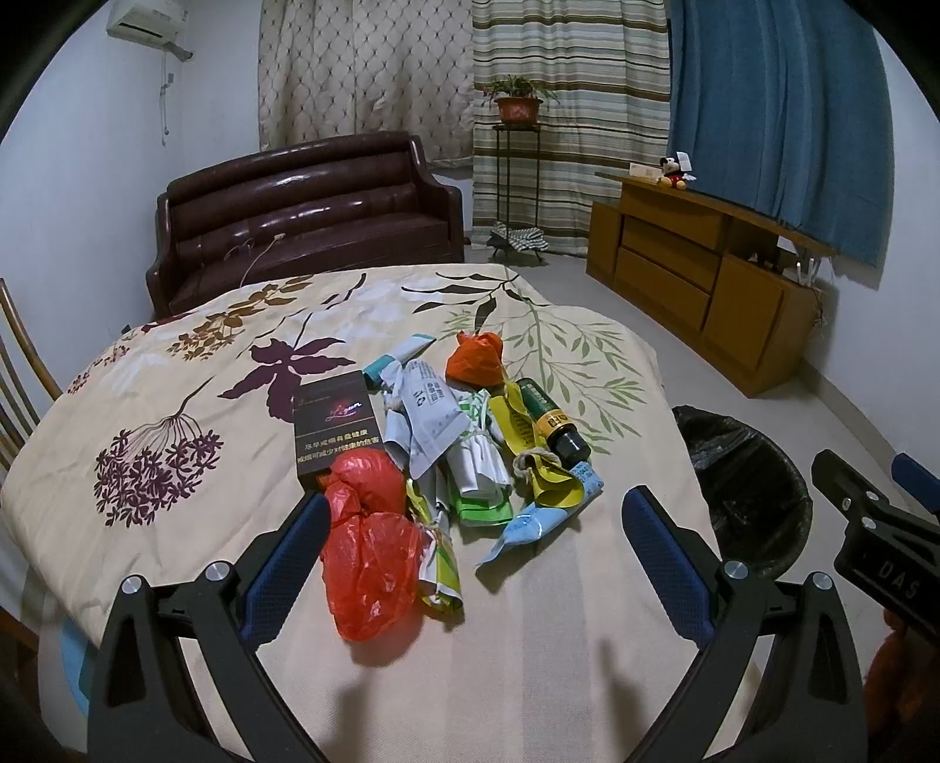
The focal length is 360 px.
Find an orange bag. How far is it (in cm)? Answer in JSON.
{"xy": [474, 364], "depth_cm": 25.2}
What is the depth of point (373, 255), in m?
1.831
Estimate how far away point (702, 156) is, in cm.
139.5
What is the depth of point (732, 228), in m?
1.043
